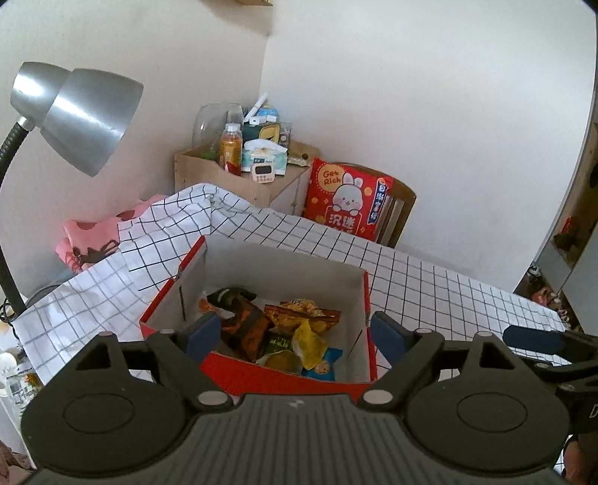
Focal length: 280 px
**What's the extra depth of the pink cloth located at 92,238 beyond the silver desk lamp located at 77,115? Answer in a sentence.**
The gap is 12.2 inches.

**How far is the spot at pixel 366,319 from where the picture was taken? Tell me briefly.**
Roughly 14.4 inches.

**What depth would a depth sensor at the camera report for the red cardboard box located at 284,377? Answer in a sentence.**
The depth is 10.6 inches.

**Relative to the camera, is the spot at pixel 183,254 farther off than the red rabbit cushion located at 346,197? Reply YES or NO.**
NO

**How far is the spot at pixel 336,78 from me, looking through this camera? Tell me briefly.**
Somewhere near 42.7 inches.

**How far do you reckon the spot at pixel 496,59 is from the pink cloth located at 92,238? Tell me briefly.**
Estimated: 61.7 inches.

**Looking at this photo, what's the depth of the spot at pixel 176,125? Tell me briefly.**
Around 30.1 inches.

**Which is the closer of the two, the spot at pixel 425,313 or the spot at pixel 496,59? Answer in a sentence.**
It looks like the spot at pixel 425,313 is nearer.

